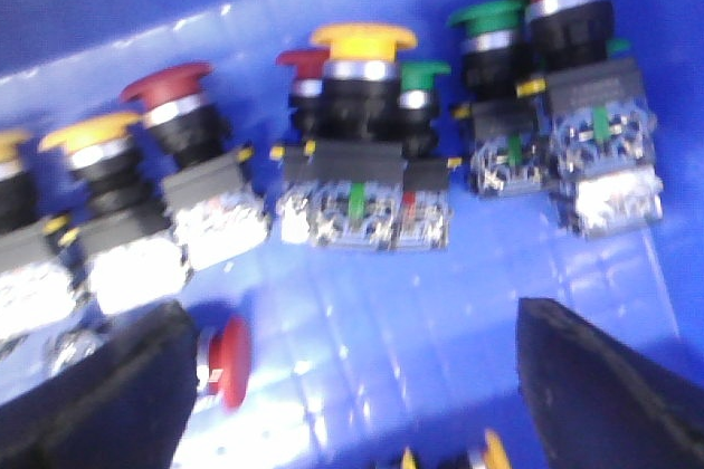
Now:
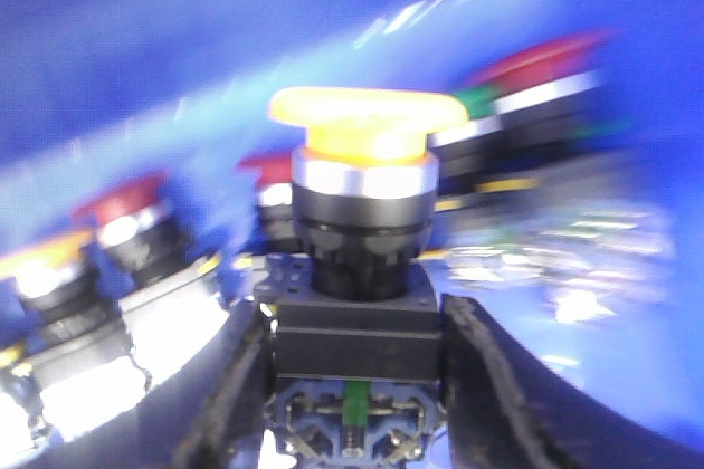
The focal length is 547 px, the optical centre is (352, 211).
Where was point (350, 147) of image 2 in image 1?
moved
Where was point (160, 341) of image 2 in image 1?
[198, 220]
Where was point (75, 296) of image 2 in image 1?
[120, 171]
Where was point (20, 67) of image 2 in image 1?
out of view
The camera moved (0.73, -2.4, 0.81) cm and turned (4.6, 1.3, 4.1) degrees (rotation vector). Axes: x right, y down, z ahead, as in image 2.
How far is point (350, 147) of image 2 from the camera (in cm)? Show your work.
Same point in image 1: it moved, so can't triangulate
Depth by eye ~ 9.6 cm
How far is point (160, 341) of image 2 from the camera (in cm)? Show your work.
Same point in image 1: (198, 220)
Lens distortion: small
Corrected for the turn = (198, 220) rotated by (-4.6, -1.3, -4.1) degrees = (186, 276)
Parallax in y = 276 - 341 = -65 px
Pixels from centre = 276 - 211 = 65 px
Depth = (focal length * move down - pixels from centre * move ahead) / parallax = (547 * (-2.4) - 65 * 0.81) / (-65) = (-1312.8 - 52.65) / (-65) = -1365.45 / (-65) = 21.0 cm
